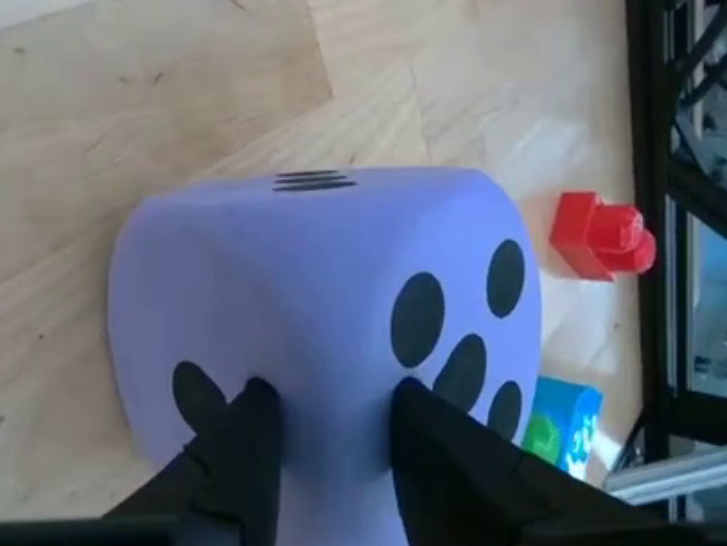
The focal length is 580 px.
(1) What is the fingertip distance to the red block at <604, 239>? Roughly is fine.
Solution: It measures 0.25m.
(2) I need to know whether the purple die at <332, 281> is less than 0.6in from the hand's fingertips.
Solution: no
